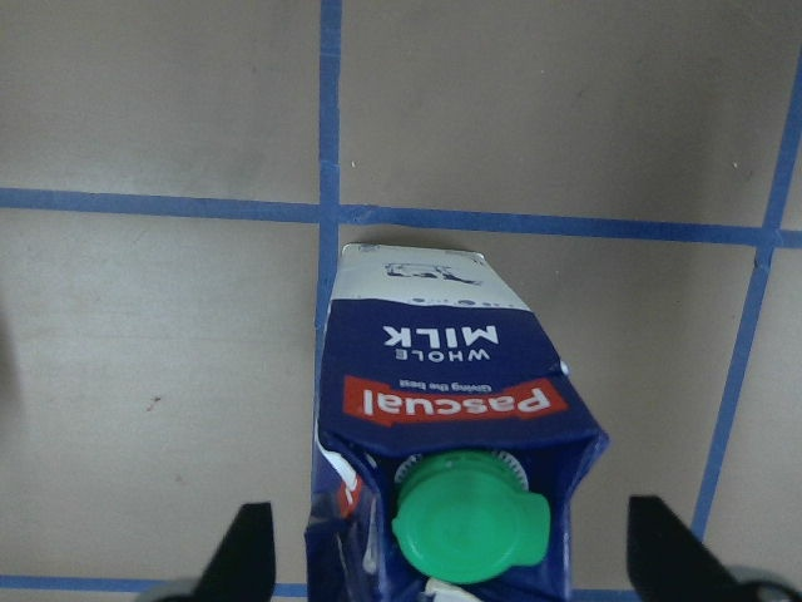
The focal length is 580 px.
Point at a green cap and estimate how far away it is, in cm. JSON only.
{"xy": [469, 523], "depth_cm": 13.1}
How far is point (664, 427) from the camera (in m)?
0.343
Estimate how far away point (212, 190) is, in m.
0.295
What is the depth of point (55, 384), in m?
0.321
